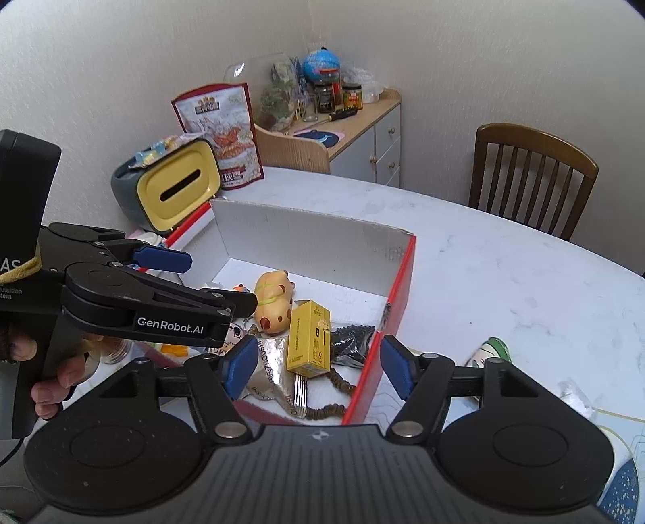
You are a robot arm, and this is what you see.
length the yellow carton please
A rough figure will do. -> 8 cm
